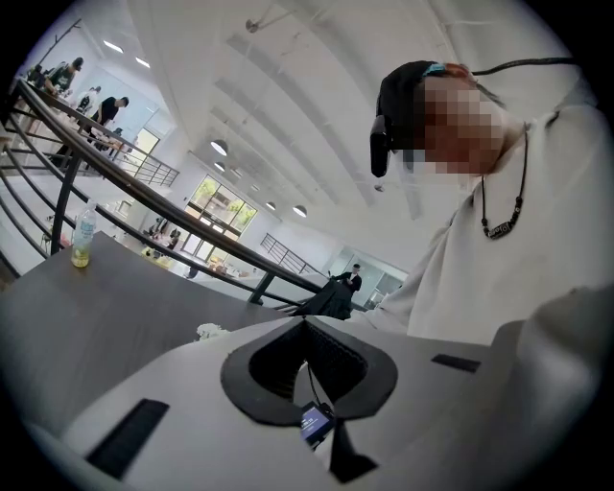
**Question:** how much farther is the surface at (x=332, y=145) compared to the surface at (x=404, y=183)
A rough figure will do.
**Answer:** 45 cm

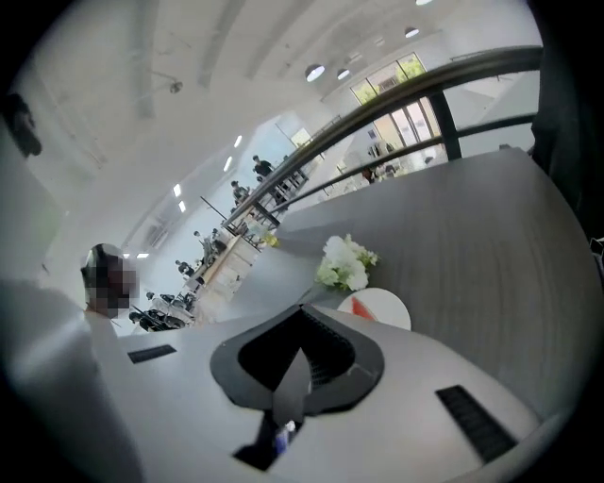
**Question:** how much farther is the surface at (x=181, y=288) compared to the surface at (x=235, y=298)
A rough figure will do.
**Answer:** 389 cm

